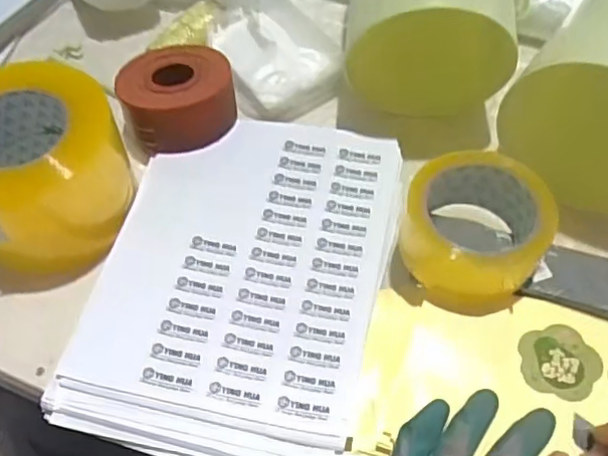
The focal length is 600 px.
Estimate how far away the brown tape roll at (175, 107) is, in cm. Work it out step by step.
Endpoints: (115, 93), (235, 93)
Physical span ≈ 10.5 cm
Span in pixels = 235 - 115 = 120 px
Distance = focal length · physical span / span in pixels = 600 · 10.5 / 120 = 52.5 cm
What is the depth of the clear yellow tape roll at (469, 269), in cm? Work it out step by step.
Endpoints: (480, 150), (480, 315)
Physical span ≈ 11.8 cm
Span in pixels = 315 - 150 = 165 px
Distance = focal length · physical span / span in pixels = 600 · 11.8 / 165 = 42.9 cm
